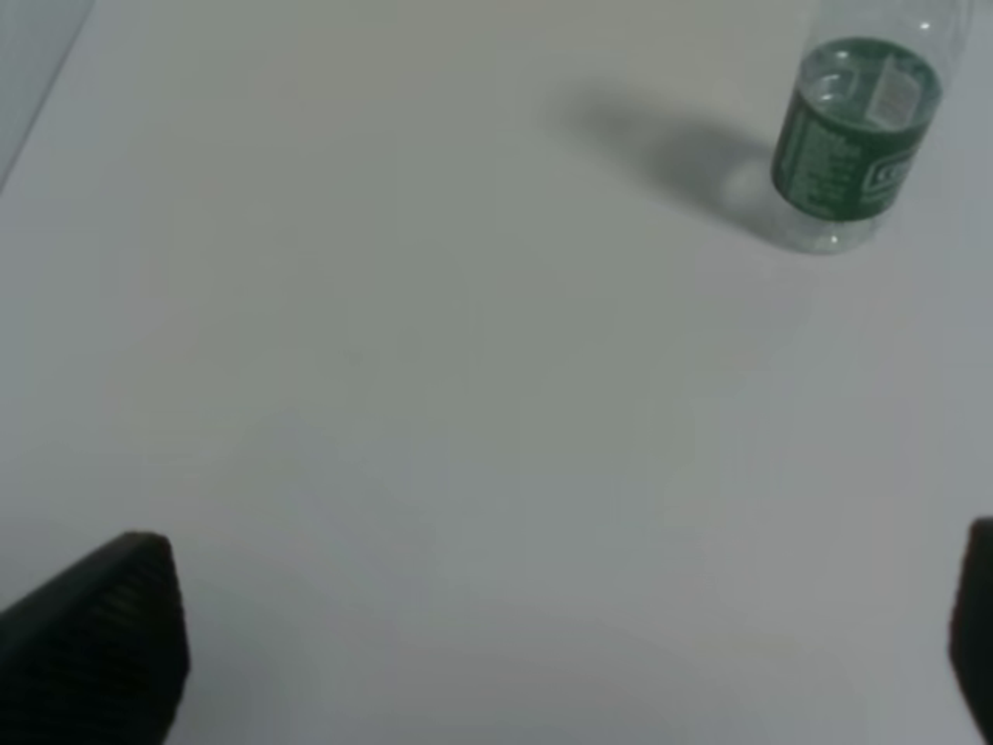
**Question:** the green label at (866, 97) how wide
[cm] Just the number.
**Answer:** 5.4

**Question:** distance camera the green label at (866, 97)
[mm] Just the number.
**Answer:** 381

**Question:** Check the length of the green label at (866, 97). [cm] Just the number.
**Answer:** 7.9

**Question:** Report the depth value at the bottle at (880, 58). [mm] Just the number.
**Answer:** 376

